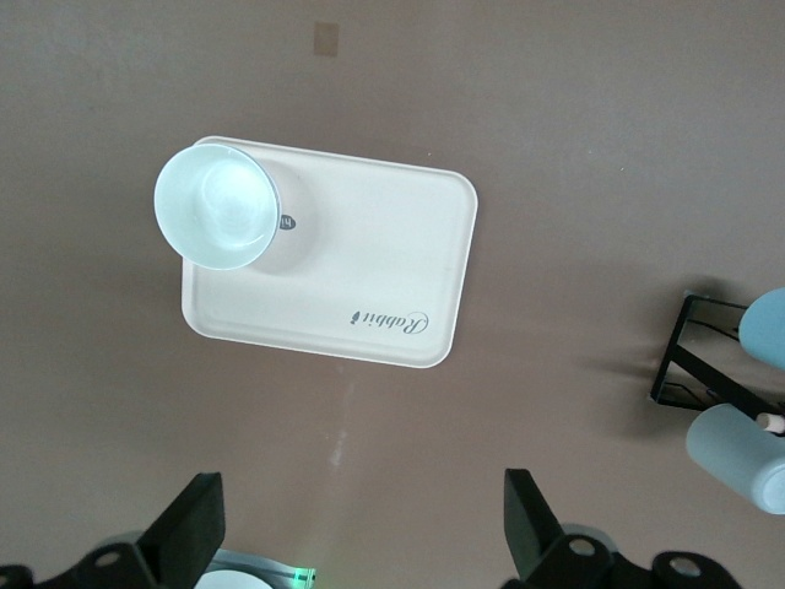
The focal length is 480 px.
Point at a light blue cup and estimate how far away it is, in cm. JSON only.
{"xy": [216, 199], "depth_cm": 49.2}
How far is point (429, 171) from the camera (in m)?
0.49
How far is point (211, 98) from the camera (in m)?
0.48
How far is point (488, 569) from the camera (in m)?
0.63
